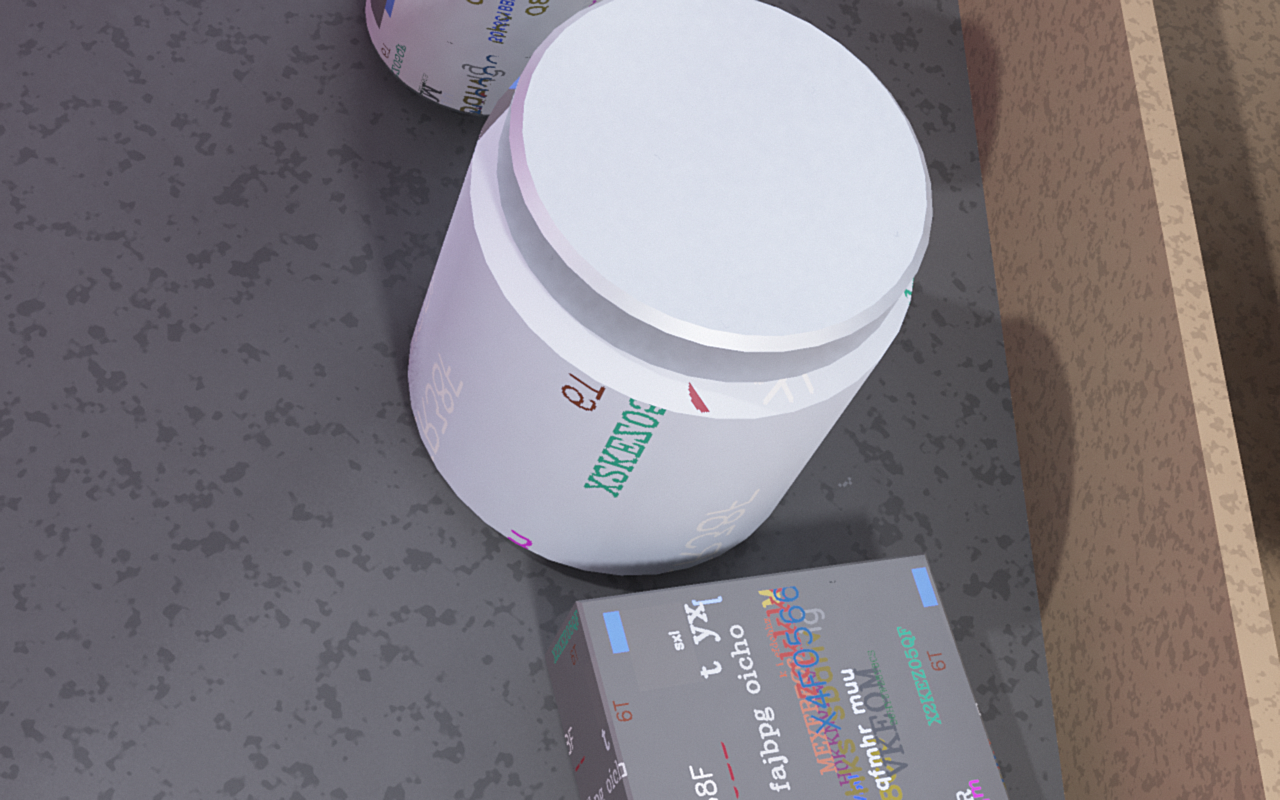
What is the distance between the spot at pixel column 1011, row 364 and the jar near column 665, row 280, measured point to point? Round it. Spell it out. fifteen centimetres
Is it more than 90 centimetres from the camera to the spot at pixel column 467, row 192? no
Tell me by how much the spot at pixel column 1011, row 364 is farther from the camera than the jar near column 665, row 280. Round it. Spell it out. thirteen centimetres
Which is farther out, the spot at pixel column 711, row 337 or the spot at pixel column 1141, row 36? the spot at pixel column 1141, row 36
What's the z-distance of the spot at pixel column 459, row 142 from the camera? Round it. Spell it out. forty-nine centimetres
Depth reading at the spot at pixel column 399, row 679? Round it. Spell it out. forty-two centimetres
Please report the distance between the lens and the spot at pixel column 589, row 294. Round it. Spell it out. thirty-seven centimetres
